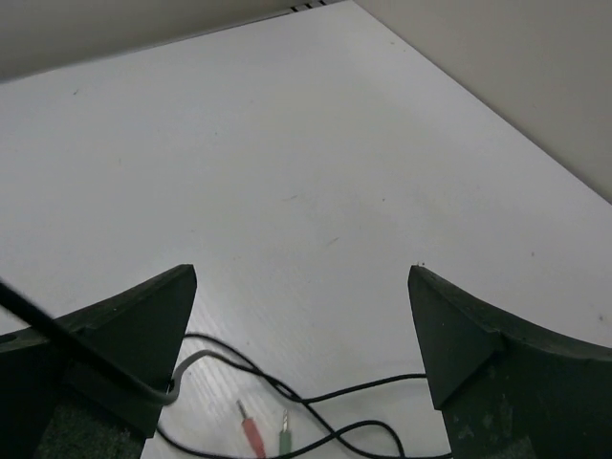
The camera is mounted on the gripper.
Point (368, 418) lies at roughly 282 mm from the camera.
Point (73, 256) lies at roughly 324 mm from the camera.
Point (513, 190) lies at roughly 432 mm from the camera.
Point (452, 185) lies at roughly 426 mm from the camera.
Point (81, 174) lies at roughly 373 mm from the camera.
